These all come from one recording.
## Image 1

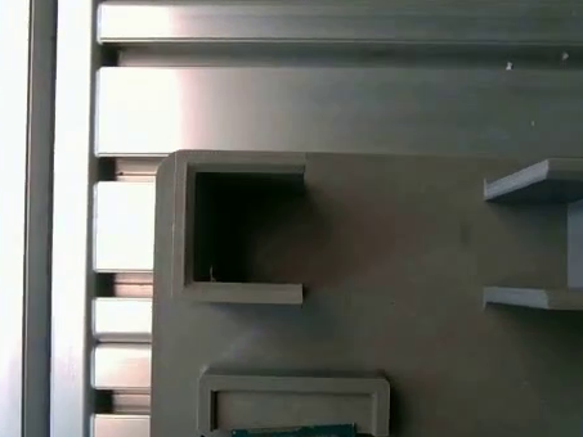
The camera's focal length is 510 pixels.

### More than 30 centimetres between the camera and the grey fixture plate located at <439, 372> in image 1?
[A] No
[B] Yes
[A]

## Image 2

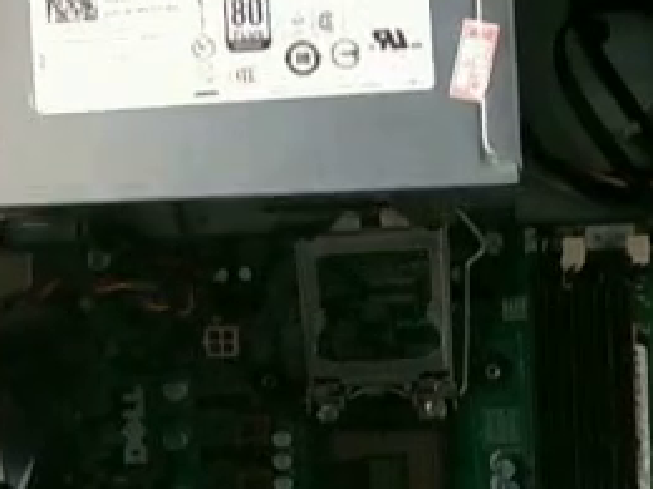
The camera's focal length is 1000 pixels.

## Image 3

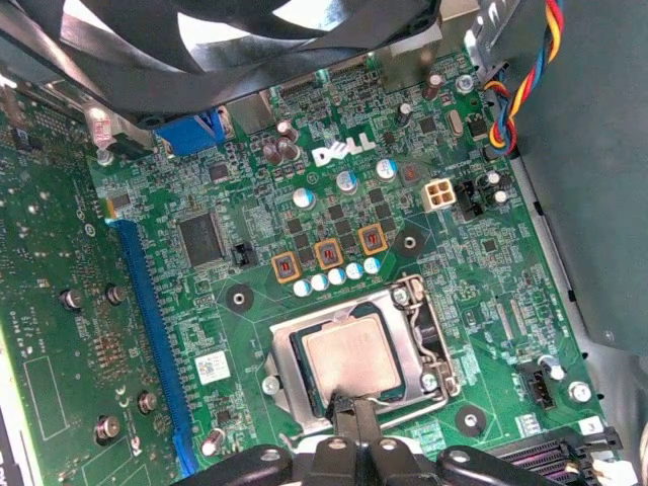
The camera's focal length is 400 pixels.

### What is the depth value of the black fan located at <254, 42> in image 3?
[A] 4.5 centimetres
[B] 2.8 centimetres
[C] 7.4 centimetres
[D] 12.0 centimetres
[D]

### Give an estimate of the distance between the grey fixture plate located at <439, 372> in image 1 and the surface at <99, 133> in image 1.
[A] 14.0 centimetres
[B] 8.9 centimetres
[A]

